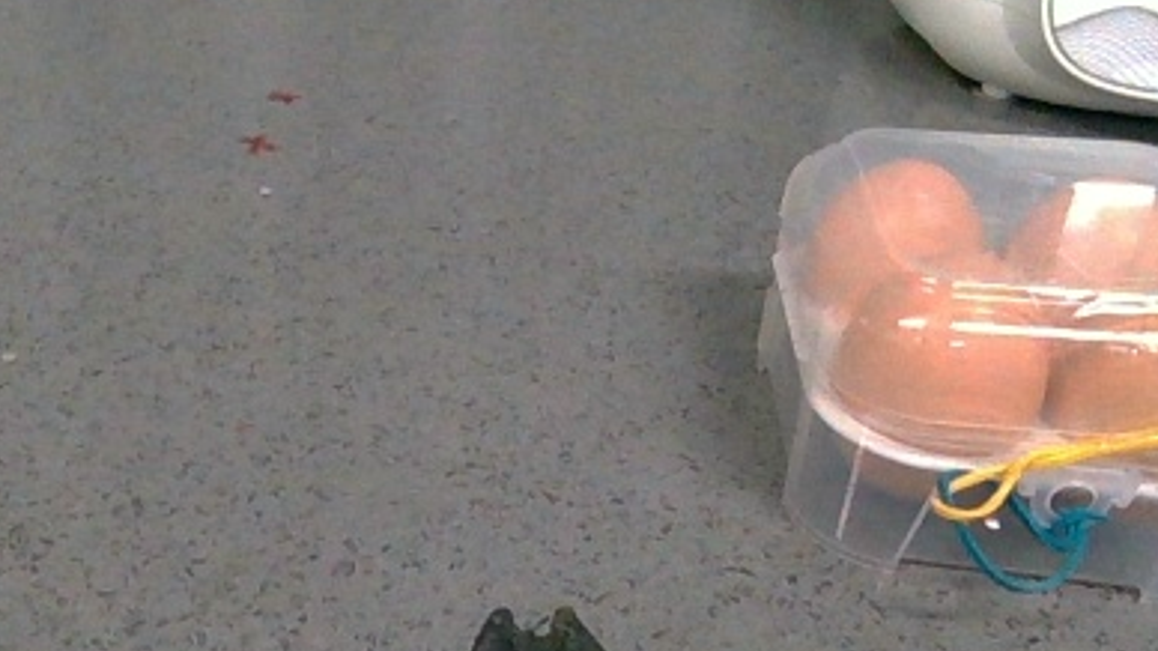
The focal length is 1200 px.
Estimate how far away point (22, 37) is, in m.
0.518
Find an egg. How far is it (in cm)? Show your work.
Position in the image: (908, 213)
Edges: (811, 266), (966, 189)
Apparent size = √((966 - 811)² + (266 - 189)²) = 173 px
Actual size ≈ 4.2 cm
Distance from the camera = focal length × actual size / apparent size = 1200 × 4.2 / 173 = 29.1 cm
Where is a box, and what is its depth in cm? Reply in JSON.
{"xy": [1055, 371], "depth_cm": 23.6}
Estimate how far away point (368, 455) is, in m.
0.283
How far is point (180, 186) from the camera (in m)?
0.402
